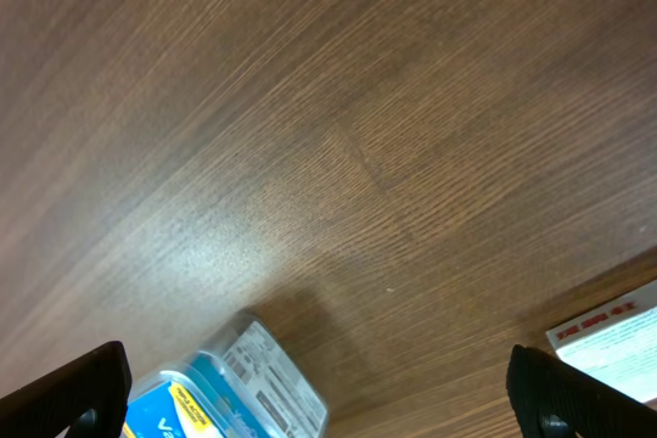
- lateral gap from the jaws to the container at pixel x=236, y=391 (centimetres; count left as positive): 5.7
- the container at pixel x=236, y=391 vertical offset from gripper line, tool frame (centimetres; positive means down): 12.7
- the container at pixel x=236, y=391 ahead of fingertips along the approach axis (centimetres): 10.4
